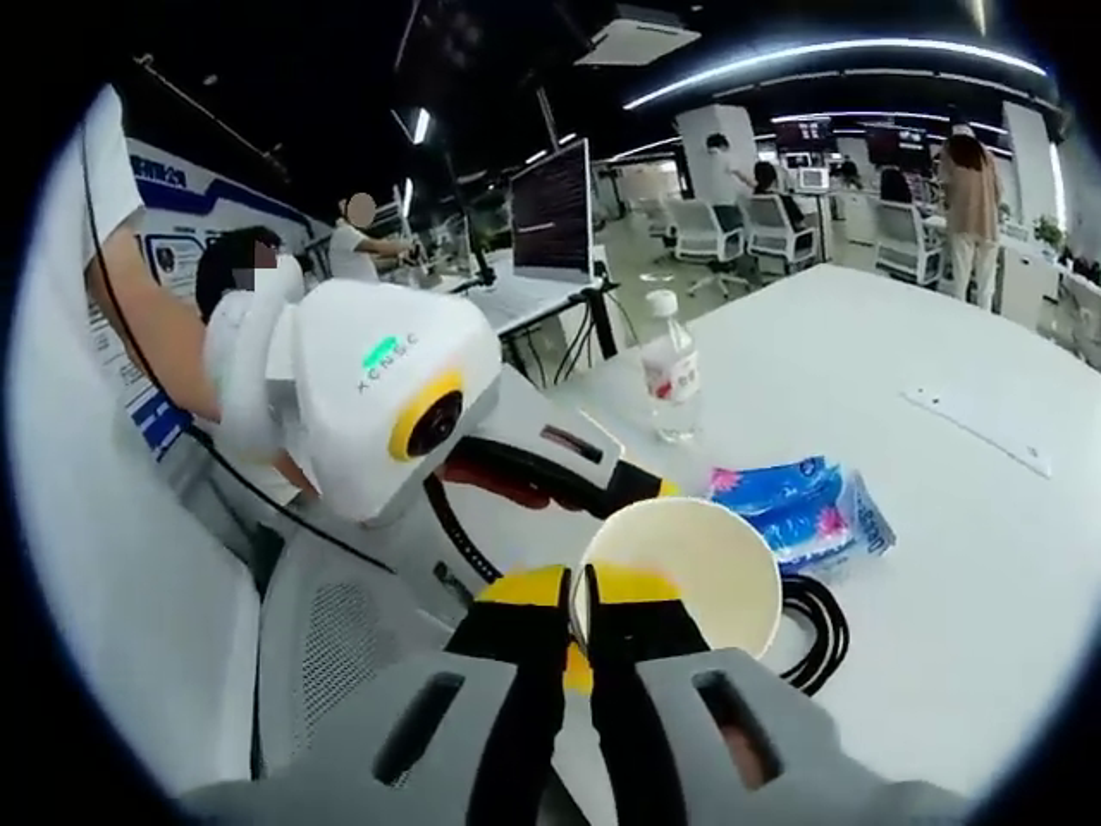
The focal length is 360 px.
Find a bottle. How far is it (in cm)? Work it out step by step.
Position in the image: (671, 360)
Opposite edges: (644, 367), (697, 363)
Apparent size = sqrt((697 - 644)^2 + (367 - 363)^2) = 53 px
Actual size ≈ 5.6 cm
Depth = focal length * actual size / apparent size = 360 * 5.6 / 53 = 38.0 cm
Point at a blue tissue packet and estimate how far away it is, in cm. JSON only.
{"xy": [816, 515], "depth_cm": 24.5}
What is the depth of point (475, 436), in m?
0.134
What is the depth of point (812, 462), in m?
0.286
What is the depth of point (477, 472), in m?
0.167
